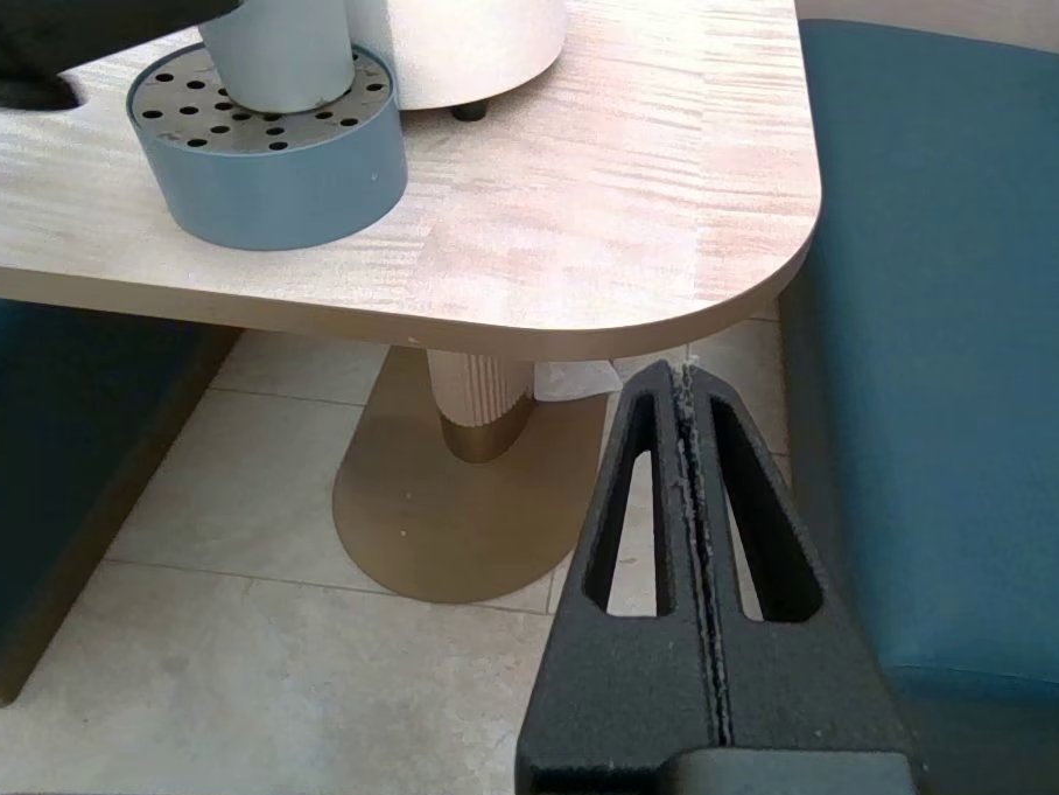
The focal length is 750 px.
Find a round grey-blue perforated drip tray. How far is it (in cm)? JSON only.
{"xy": [274, 179], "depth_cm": 33.2}
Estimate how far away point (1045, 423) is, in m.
0.728
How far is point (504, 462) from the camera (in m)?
1.199
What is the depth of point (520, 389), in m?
1.167
